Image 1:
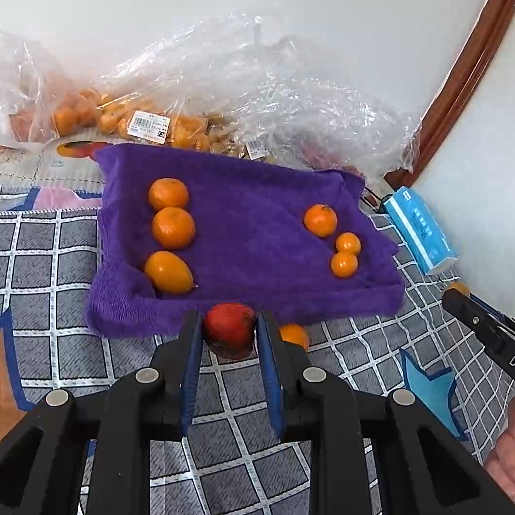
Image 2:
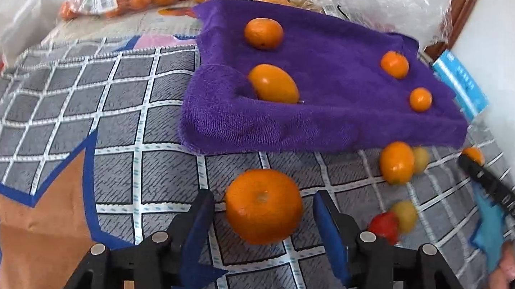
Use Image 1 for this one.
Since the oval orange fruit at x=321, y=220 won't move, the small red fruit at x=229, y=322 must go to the right in the image to meet it.
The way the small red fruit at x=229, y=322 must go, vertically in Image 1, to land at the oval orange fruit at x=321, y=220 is up.
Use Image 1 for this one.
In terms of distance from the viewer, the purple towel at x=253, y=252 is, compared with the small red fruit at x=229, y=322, farther.
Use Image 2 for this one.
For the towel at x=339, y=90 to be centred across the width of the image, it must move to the left.
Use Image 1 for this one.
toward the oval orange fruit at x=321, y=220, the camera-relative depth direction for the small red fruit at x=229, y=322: farther
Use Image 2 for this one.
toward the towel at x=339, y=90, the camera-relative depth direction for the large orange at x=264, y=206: farther
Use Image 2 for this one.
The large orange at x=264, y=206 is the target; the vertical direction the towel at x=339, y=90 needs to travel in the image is down.
